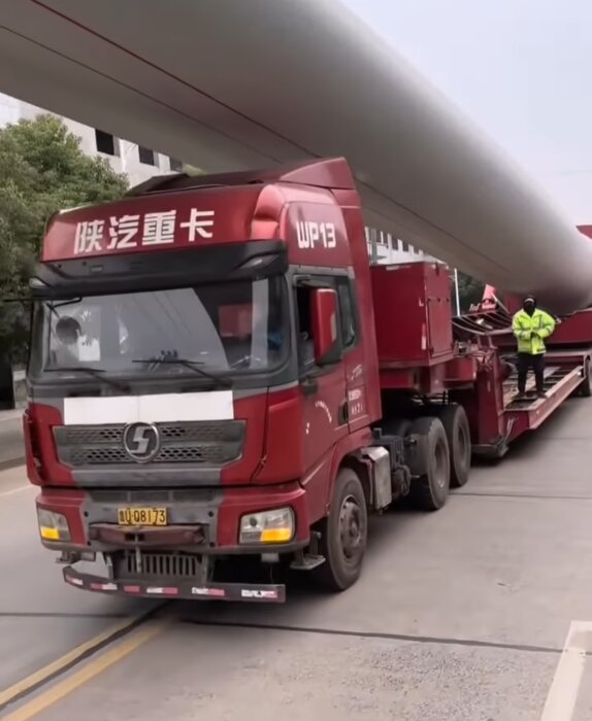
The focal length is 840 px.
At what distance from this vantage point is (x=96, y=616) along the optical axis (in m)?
5.81

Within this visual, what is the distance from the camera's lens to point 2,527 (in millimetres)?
8820

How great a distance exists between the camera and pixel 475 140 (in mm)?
9422

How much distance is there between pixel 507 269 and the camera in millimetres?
12812

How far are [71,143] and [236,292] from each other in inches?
617

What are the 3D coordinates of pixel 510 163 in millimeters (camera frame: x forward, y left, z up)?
(10531, -2685, 2478)

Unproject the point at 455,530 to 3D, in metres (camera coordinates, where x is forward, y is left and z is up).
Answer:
(7.42, -1.41, -1.51)

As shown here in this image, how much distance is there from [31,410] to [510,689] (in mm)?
3321

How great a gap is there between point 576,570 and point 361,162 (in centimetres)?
423

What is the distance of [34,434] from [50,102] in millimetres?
2505

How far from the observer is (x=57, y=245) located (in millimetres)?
5672

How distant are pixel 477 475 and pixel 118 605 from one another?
201 inches

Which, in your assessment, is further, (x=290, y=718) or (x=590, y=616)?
(x=590, y=616)

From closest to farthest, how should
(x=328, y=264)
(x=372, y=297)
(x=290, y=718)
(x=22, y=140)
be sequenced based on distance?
1. (x=290, y=718)
2. (x=328, y=264)
3. (x=372, y=297)
4. (x=22, y=140)

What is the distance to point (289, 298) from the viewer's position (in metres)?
5.17

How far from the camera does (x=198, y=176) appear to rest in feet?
21.6

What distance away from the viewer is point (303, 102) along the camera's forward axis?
6.70 metres

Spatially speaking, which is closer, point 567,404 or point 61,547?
point 61,547

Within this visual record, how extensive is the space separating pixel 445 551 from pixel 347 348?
1997 millimetres

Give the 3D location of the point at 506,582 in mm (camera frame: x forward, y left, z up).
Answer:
(5926, -1489, -1569)

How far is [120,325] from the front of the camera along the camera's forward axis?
5328mm

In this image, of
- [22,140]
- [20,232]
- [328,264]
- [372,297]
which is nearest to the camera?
[328,264]
